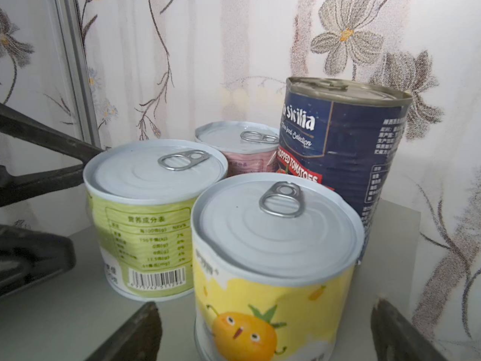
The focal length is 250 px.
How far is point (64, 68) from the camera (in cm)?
59.0
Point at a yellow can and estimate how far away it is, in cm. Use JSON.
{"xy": [276, 230], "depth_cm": 10.7}
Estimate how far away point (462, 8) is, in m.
0.276
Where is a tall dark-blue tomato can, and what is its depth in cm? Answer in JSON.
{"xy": [342, 119], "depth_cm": 12.2}
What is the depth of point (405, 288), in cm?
16.4
